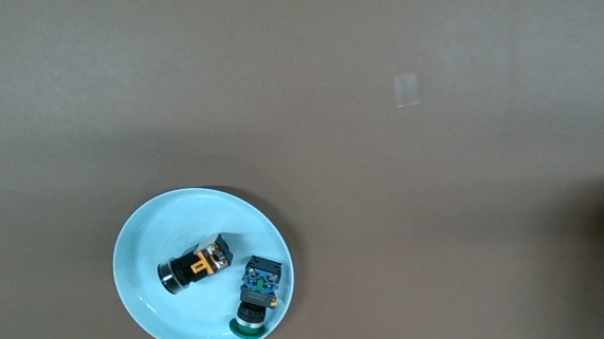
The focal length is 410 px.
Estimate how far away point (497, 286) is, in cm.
43.4
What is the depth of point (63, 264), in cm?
44.0
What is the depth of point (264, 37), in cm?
37.6
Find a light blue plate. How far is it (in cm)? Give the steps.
Pixel: (187, 320)
Edge pixels: (113, 271), (293, 271)
Apparent size = 293 - 113 = 180 px
True size ≈ 18.6 cm
Depth = focal length · true size / apparent size = 410 · 18.6 / 180 = 42.4 cm
